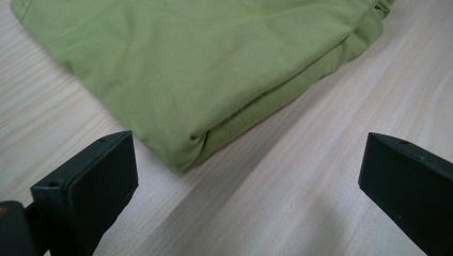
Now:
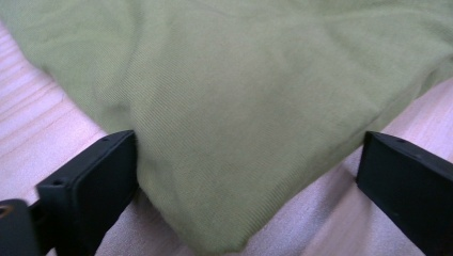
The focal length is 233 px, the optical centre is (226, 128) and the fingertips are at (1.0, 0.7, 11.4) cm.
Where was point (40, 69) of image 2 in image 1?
[63, 67]
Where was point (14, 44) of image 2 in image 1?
[44, 52]
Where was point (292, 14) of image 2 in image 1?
[244, 16]
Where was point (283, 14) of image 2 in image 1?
[238, 16]
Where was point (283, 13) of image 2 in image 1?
[238, 15]
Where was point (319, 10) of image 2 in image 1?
[264, 11]
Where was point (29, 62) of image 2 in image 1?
[55, 63]
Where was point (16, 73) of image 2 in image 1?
[45, 72]
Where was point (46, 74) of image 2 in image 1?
[68, 70]
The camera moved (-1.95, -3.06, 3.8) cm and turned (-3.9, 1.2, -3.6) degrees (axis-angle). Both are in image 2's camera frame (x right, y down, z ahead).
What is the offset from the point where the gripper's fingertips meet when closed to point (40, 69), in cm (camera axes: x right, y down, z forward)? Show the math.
In image 1: (63, 67)
Lens distortion: small
Without the rotation = (63, 67) rotated by (3.9, -1.2, 3.6) degrees = (57, 38)
Disparity in y = 38 - 69 = -31 px
Pixels from centre = 38 - 128 = -90 px
Depth = (focal length * move down - pixels from centre * move ahead) / disparity = (233 * (-3.06) - (-90) * 3.8) / (-31) = (-712.98 - (-342)) / (-31) = -370.98 / (-31) = 12.0 cm
Right of the camera = (x - centre x) * depth / focal length = (40 - 226) * 12.0 / 233 = -9.6 cm
Down from the camera = (y - centre y) * depth / focal length = (69 - 128) * 12.0 / 233 = -3.0 cm
From the fingertips = (right, down, depth) - fingertips = (-9.6, -3.0, 12.0) - (1.0, 0.7, 11.4) = (-10.6, -3.7, 0.6) cm
Between the fingers? no
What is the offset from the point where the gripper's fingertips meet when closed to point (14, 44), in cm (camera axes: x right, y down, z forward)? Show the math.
In image 1: (44, 52)
Lens distortion: small
Without the rotation = (44, 52) rotated by (3.9, -1.2, 3.6) degrees = (37, 20)
Disparity in y = 20 - 44 = -24 px
Pixels from centre = 20 - 128 = -108 px
Depth = (focal length * move down - pixels from centre * move ahead) / disparity = (233 * (-3.06) - (-108) * 3.8) / (-24) = (-712.98 - (-410.4)) / (-24) = -302.58 / (-24) = 12.6 cm
Right of the camera = (x - centre x) * depth / focal length = (14 - 226) * 12.6 / 233 = -11.5 cm
Down from the camera = (y - centre y) * depth / focal length = (44 - 128) * 12.6 / 233 = -4.5 cm
From the fingertips = (right, down, depth) - fingertips = (-11.5, -4.5, 12.6) - (1.0, 0.7, 11.4) = (-12.5, -5.2, 1.2) cm
Between the fingers? no
